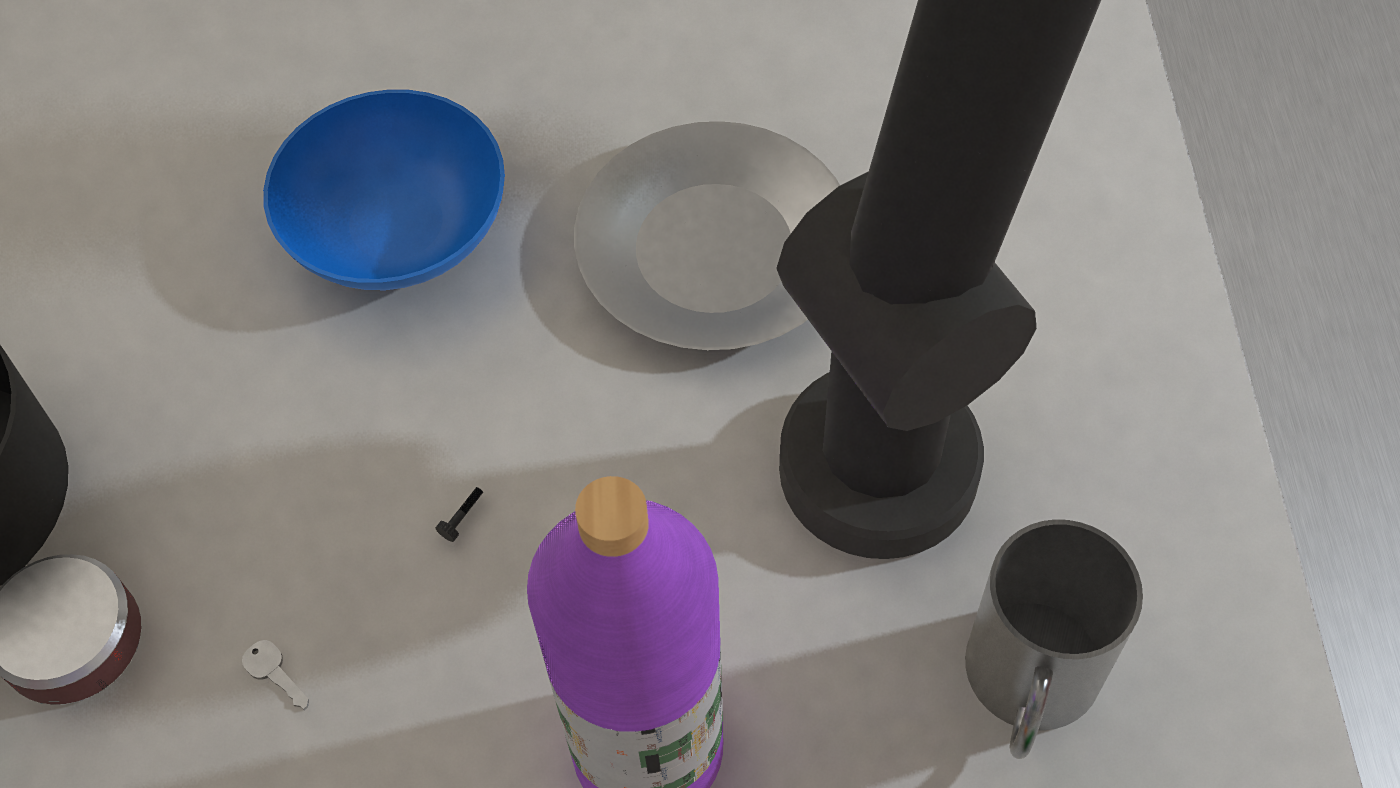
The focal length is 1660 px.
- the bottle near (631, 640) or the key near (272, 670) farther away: The key
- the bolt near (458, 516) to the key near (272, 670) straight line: 14.3 centimetres
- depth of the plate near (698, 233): 114.0 centimetres
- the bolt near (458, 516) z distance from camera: 102.8 centimetres
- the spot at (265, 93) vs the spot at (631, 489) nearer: The spot at (631, 489)
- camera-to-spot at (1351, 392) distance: 183.3 centimetres
